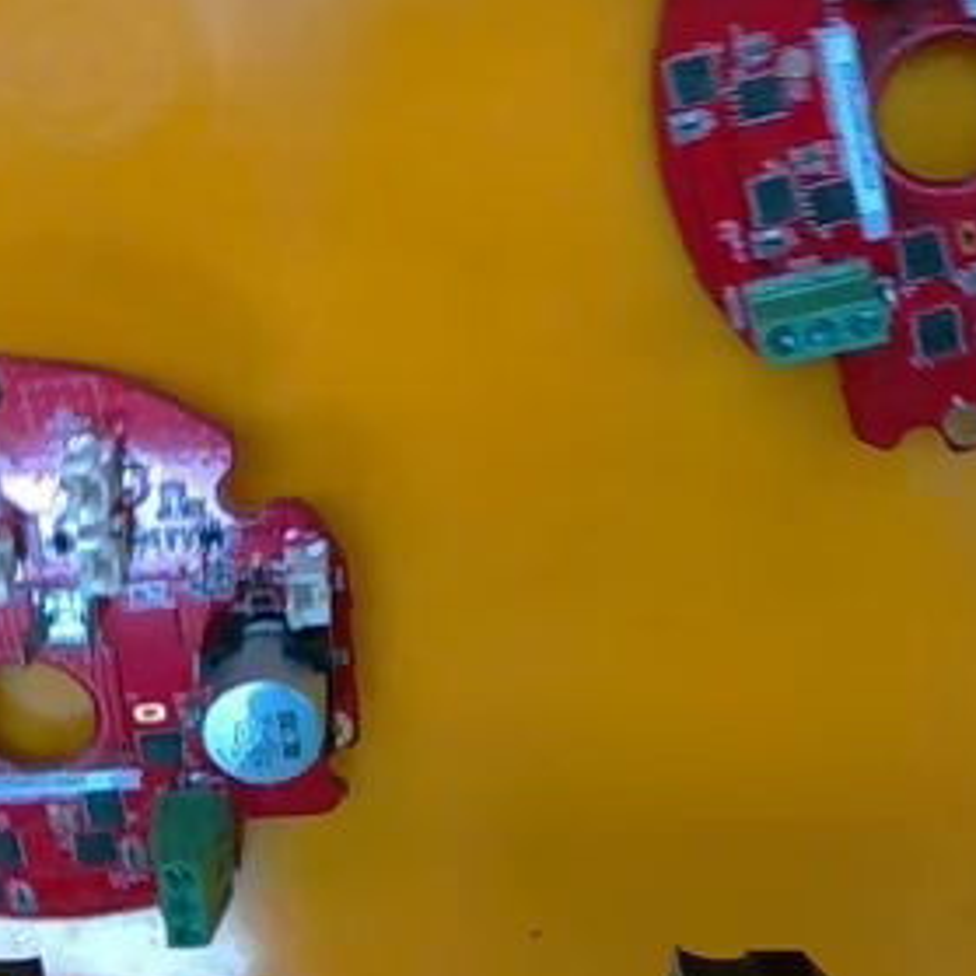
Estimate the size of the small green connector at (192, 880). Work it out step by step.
True size ≈ 2.1 cm
Edges: (192, 788), (192, 946)
Apparent size = 946 - 788 = 158 px
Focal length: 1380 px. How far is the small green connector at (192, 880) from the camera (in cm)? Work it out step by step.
Depth = focal length × true size / apparent size = 1380 × 2.1 / 158 = 18.3 cm
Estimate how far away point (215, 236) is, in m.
0.186
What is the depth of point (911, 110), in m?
0.179
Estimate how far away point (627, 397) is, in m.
0.191
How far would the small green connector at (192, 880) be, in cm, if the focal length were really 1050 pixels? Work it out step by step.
Depth = focal length × true size / apparent size = 1050 × 2.1 / 158 = 14.0 cm
